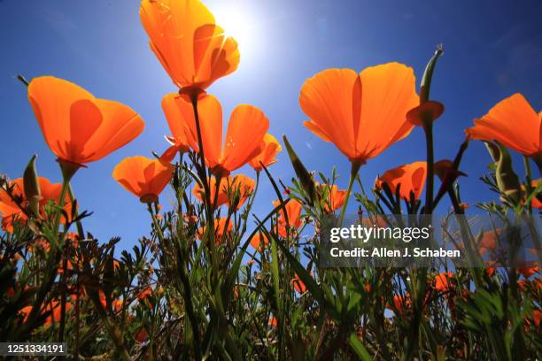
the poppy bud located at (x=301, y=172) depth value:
8.4 inches
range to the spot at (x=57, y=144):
8.5 inches
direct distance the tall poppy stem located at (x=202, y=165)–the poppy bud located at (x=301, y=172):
2.1 inches
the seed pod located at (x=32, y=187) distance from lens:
8.0 inches
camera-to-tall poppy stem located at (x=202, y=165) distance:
7.6 inches
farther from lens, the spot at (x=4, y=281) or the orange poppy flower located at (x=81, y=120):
The orange poppy flower located at (x=81, y=120)
